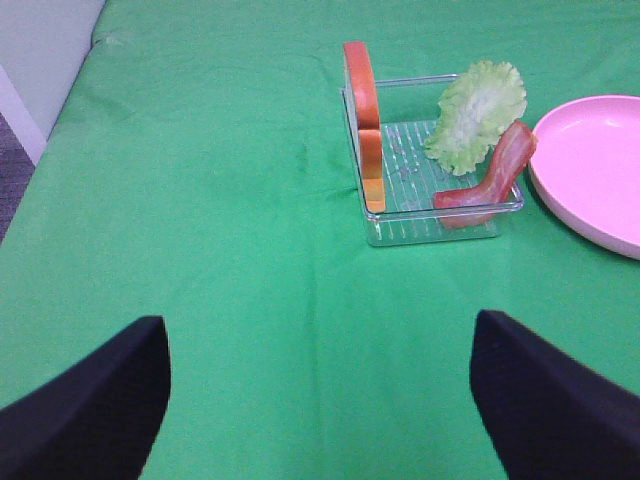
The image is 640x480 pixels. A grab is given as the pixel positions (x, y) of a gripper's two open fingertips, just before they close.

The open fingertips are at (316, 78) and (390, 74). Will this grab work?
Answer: Yes

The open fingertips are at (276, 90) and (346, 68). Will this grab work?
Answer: No

